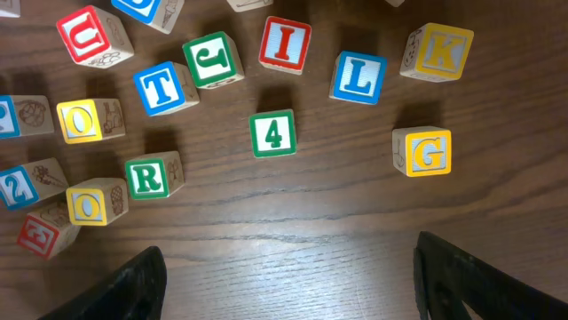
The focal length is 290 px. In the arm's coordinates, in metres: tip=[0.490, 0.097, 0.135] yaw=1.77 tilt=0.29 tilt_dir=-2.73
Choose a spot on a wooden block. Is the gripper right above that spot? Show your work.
Wooden block: pixel (438, 44)
Going straight down, the gripper lands at: (293, 177)
Offset right in the picture ~ 0.091 m
Offset up in the picture ~ 0.094 m
Picture right, in the arm's axes = (cos(yaw), sin(yaw)) = (cos(1.77), sin(1.77)) = (-0.198, 0.980)
Picture up, in the arm's axes = (-sin(yaw), cos(yaw)) = (-0.980, -0.198)
Move = offset right * picture right + offset up * picture up = 0.091 * (-0.198, 0.980) + 0.094 * (-0.980, -0.198) = (-0.110, 0.071) m
New position = tip + move = (0.490, 0.097) + (-0.110, 0.071) = (0.380, 0.168) m
Length of the move = sqrt((-0.110)**2 + 0.071**2) = 0.131 m
Lined up (within 0.02 m)? 0.131 >= 0.02, so no
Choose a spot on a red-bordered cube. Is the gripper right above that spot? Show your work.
Red-bordered cube: pixel (287, 36)
Going straight down, the gripper lands at: (293, 177)
Offset right in the picture ~ -0.004 m
Offset up in the picture ~ 0.100 m
Picture right, in the arm's axes = (cos(yaw), sin(yaw)) = (cos(1.77), sin(1.77)) = (-0.198, 0.980)
Picture up, in the arm's axes = (-sin(yaw), cos(yaw)) = (-0.980, -0.198)
Move = offset right * picture right + offset up * picture up = -0.004 * (-0.198, 0.980) + 0.100 * (-0.980, -0.198) = (-0.097, -0.024) m
New position = tip + move = (0.490, 0.097) + (-0.097, -0.024) = (0.393, 0.073) m
Length of the move = sqrt((-0.097)**2 + (-0.024)**2) = 0.100 m
Lined up (within 0.02 m)? 0.100 >= 0.02, so no
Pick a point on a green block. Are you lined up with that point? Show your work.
Green block: pixel (272, 128)
Going straight down, the gripper lands at: (293, 177)
Offset right in the picture ~ -0.013 m
Offset up in the picture ~ 0.040 m
Picture right, in the arm's axes = (cos(yaw), sin(yaw)) = (cos(1.77), sin(1.77)) = (-0.198, 0.980)
Picture up, in the arm's axes = (-sin(yaw), cos(yaw)) = (-0.980, -0.198)
Move = offset right * picture right + offset up * picture up = -0.013 * (-0.198, 0.980) + 0.040 * (-0.980, -0.198) = (-0.037, -0.021) m
New position = tip + move = (0.490, 0.097) + (-0.037, -0.021) = (0.453, 0.076) m
Length of the move = sqrt((-0.037)**2 + (-0.021)**2) = 0.043 m
Lined up (within 0.02 m)? 0.043 >= 0.02, so no
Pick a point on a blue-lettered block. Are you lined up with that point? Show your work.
Blue-lettered block: pixel (359, 71)
Going straight down, the gripper lands at: (293, 177)
Offset right in the picture ~ 0.043 m
Offset up in the picture ~ 0.078 m
Picture right, in the arm's axes = (cos(yaw), sin(yaw)) = (cos(1.77), sin(1.77)) = (-0.198, 0.980)
Picture up, in the arm's axes = (-sin(yaw), cos(yaw)) = (-0.980, -0.198)
Move = offset right * picture right + offset up * picture up = 0.043 * (-0.198, 0.980) + 0.078 * (-0.980, -0.198) = (-0.085, 0.027) m
New position = tip + move = (0.490, 0.097) + (-0.085, 0.027) = (0.405, 0.124) m
Length of the move = sqrt((-0.085)**2 + 0.027**2) = 0.089 m
Lined up (within 0.02 m)? 0.089 >= 0.02, so no
